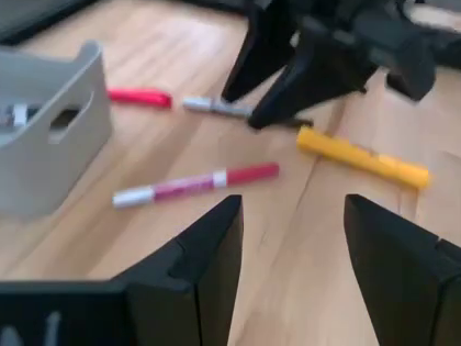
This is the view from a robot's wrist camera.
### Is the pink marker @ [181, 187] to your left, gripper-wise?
Yep.

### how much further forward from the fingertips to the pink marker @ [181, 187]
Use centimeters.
About 16.5cm.

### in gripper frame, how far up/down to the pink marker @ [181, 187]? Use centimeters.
7.0cm down.

